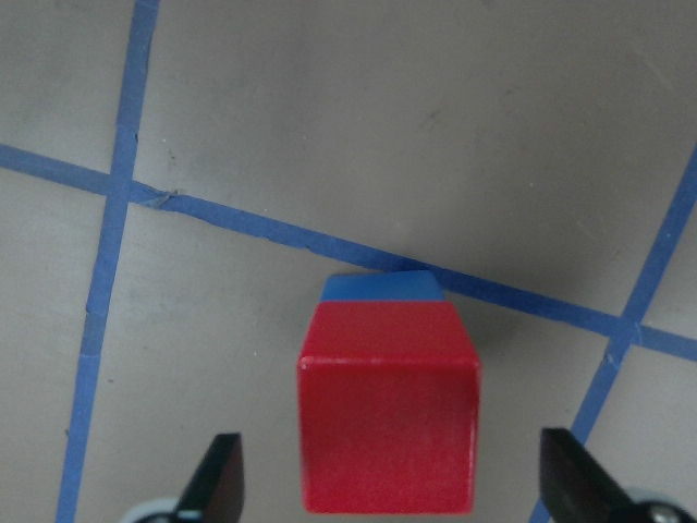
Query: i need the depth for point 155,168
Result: Approximately 21.9 cm.
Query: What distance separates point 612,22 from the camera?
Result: Approximately 19.8 cm.
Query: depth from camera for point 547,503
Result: Approximately 14.2 cm.
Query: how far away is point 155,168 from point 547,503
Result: Approximately 19.3 cm.
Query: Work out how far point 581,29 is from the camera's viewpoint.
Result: Approximately 20.0 cm.
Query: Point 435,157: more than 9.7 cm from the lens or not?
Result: Yes.
